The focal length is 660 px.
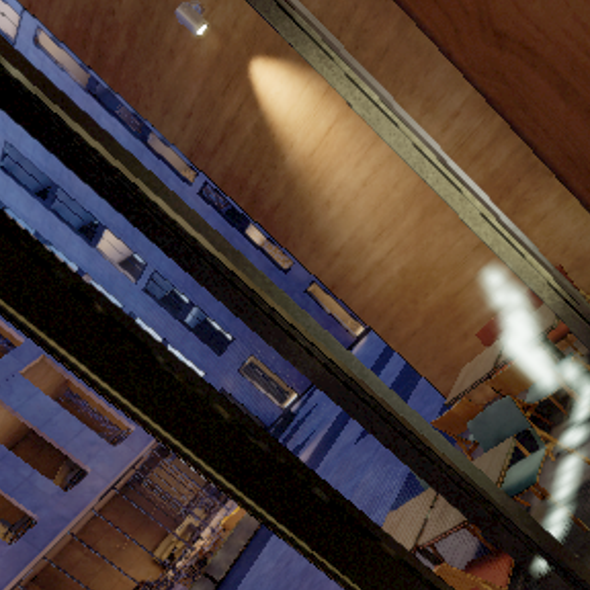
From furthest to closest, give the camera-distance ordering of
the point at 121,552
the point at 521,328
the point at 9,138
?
1. the point at 9,138
2. the point at 121,552
3. the point at 521,328

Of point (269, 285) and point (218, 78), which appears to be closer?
point (269, 285)

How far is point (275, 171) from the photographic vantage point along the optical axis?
287 inches

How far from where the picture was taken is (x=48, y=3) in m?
7.70

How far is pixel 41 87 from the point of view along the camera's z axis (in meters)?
2.73

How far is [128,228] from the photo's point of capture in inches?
1510

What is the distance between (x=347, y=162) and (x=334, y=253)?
3.30 feet

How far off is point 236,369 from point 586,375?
3501cm

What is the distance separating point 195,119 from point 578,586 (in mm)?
6141

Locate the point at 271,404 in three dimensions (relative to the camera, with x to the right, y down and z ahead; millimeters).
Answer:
(-1263, 6723, 39896)

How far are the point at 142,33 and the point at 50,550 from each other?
17008 millimetres

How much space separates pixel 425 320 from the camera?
7216mm

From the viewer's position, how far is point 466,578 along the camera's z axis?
3.04 m

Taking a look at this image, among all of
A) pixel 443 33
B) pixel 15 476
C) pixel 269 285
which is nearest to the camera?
pixel 443 33

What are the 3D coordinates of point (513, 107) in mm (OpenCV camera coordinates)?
(637, -530, 1936)

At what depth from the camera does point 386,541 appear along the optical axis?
2.20 metres

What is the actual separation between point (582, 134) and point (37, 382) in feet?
77.4

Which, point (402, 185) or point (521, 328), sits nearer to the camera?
point (521, 328)

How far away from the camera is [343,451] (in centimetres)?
1495

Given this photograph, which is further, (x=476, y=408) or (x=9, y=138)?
(x=9, y=138)

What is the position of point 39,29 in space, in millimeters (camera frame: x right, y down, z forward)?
(-10834, -11315, 35057)

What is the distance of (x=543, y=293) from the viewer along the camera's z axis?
419 cm

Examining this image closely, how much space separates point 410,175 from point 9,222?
4.80m
